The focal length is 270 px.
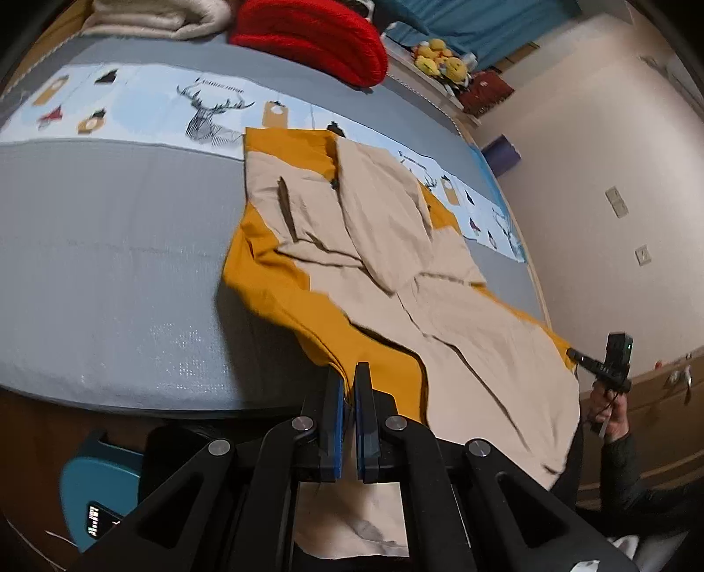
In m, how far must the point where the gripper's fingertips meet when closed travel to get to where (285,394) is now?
0.200

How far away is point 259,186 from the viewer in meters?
0.366

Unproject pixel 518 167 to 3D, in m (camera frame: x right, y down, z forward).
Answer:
(1.101, -0.863, 1.368)

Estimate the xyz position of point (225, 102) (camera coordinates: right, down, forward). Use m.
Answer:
(-0.256, -0.400, 0.397)

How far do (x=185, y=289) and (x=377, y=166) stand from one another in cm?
44.1

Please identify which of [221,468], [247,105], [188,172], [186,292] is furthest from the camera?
[247,105]

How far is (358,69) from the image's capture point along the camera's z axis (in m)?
0.673

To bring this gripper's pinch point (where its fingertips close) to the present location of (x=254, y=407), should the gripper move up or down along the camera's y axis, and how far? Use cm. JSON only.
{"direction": "down", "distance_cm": 8.6}

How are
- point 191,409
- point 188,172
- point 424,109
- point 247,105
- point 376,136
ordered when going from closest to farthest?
1. point 191,409
2. point 188,172
3. point 247,105
4. point 376,136
5. point 424,109

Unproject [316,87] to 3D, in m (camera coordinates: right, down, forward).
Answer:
(-0.101, -0.622, 0.613)

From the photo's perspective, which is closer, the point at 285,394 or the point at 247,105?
the point at 285,394

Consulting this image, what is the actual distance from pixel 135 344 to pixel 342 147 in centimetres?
47.9

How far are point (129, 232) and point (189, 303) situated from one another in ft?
0.422

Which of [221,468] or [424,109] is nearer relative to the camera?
[221,468]

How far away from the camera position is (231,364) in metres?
0.276

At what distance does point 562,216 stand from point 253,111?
5.465 feet

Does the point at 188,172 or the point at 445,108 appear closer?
the point at 188,172

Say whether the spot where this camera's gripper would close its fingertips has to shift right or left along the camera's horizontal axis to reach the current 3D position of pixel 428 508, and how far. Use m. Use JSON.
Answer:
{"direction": "right", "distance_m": 0.017}

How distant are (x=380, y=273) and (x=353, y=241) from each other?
0.065 m

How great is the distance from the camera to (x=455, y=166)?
0.984 meters

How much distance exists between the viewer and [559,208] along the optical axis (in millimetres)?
1209

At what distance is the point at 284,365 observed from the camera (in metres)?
0.313

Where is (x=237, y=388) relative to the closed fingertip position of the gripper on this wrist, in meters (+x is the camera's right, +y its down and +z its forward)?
(-0.125, 0.064, 0.139)

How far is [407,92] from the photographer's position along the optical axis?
1103 millimetres

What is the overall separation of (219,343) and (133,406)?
5.01 inches

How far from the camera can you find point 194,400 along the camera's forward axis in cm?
23.7

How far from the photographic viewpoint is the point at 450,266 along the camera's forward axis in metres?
0.540
